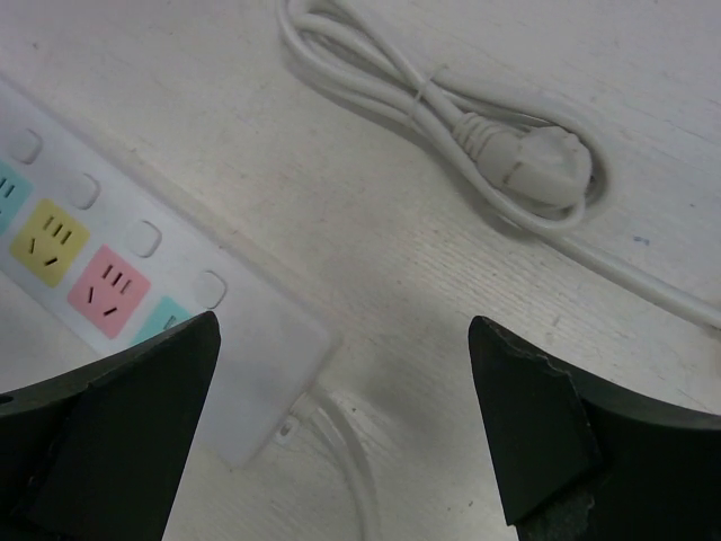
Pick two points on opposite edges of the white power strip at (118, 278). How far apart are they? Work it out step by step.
True span ≈ 7.6 cm
Edge pixels: (77, 333), (172, 210)
Apparent span = √((172 - 77)² + (333 - 210)²) = 155 px
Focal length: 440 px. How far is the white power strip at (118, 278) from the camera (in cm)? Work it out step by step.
Distance from the camera = focal length · true span / apparent span = 440 · 7.6 / 155 = 21.6 cm
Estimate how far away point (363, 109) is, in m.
0.228
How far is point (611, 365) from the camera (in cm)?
20.4
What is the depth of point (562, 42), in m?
0.215
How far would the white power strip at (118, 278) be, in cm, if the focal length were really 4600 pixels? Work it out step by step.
Distance from the camera = focal length · true span / apparent span = 4600 · 7.6 / 155 = 225.5 cm
